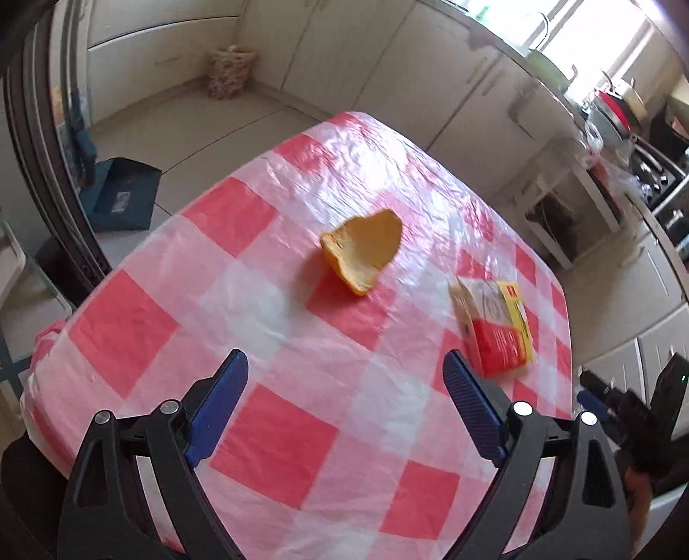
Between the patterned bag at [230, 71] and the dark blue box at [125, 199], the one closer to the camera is the dark blue box.
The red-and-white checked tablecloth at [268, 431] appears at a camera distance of 12.5 centimetres.
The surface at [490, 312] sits 23.1 centimetres from the camera.
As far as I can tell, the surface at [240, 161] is 79.1 centimetres from the camera.
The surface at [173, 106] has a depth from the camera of 79.4 centimetres.
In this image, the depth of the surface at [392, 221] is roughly 19.9 centimetres.
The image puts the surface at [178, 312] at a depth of 13.4 centimetres.
